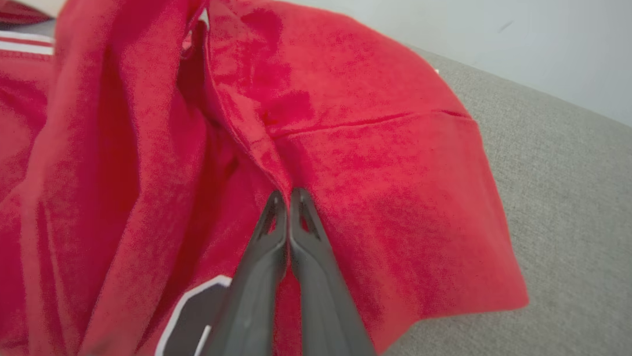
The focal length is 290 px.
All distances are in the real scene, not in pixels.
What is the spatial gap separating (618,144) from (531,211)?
0.119 meters

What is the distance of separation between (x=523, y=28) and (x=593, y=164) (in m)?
0.287

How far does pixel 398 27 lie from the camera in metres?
0.469

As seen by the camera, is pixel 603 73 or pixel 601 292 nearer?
pixel 601 292

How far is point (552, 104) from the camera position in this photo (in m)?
0.238

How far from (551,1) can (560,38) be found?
0.046 meters

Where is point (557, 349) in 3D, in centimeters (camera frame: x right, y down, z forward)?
(9.8, 7.0, 11.4)

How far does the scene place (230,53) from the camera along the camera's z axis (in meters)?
0.150

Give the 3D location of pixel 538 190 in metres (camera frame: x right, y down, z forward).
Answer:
(0.127, 0.007, 0.167)

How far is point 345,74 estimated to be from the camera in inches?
5.75

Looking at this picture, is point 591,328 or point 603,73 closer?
point 591,328

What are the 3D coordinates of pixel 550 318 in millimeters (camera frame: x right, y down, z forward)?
(101, 60, 122)

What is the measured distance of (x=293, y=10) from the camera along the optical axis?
0.155 meters

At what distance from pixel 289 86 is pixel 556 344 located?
16.3cm

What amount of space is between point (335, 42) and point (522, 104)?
0.172 metres

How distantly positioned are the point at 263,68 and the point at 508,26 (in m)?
0.399

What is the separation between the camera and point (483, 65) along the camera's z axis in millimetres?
434

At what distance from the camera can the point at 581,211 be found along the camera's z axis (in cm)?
16.0

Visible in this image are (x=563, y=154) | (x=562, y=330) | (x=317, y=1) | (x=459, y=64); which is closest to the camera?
(x=562, y=330)

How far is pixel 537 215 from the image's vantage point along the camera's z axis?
0.511 feet

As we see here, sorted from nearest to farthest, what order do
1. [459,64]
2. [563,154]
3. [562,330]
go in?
1. [562,330]
2. [563,154]
3. [459,64]

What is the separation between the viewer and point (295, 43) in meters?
0.155

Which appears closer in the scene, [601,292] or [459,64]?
[601,292]
